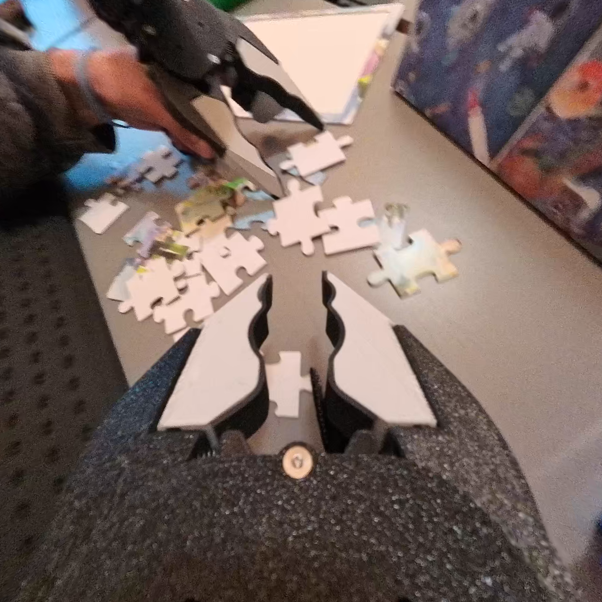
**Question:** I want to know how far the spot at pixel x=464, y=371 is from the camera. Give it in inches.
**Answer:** 6.6 in

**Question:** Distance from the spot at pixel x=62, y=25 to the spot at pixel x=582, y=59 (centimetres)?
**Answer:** 92.0 cm

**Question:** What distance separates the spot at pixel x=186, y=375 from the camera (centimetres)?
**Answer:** 7.5 cm

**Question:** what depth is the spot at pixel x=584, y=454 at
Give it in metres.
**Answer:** 0.141 m

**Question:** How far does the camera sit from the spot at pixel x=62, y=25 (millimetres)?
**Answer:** 553 mm

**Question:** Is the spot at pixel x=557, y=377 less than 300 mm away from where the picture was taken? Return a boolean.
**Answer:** true

